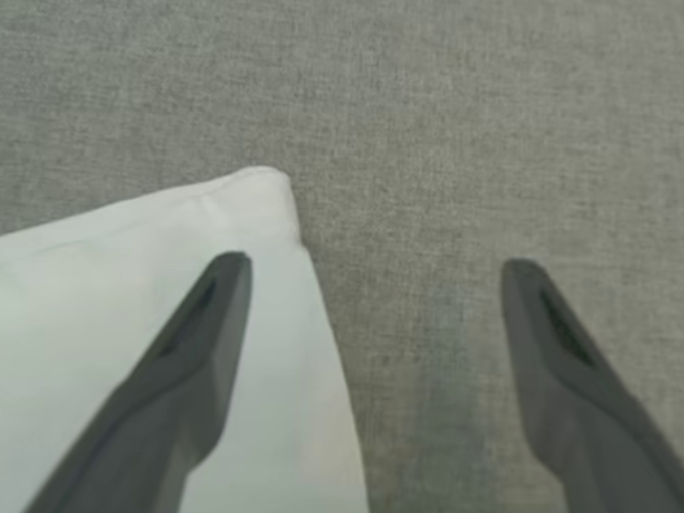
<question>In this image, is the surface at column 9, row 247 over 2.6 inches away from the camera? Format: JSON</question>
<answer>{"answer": true}</answer>
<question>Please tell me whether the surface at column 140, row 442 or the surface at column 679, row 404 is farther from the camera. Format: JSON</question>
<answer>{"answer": "surface at column 679, row 404"}</answer>
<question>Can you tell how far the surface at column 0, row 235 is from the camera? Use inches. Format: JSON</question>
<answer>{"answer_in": 5.6}</answer>
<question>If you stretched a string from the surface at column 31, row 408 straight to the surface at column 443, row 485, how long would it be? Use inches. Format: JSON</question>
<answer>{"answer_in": 3.4}</answer>
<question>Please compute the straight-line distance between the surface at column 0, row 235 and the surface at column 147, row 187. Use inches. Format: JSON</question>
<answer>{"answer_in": 1.3}</answer>
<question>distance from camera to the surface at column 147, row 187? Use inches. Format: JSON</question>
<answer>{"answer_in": 5.8}</answer>
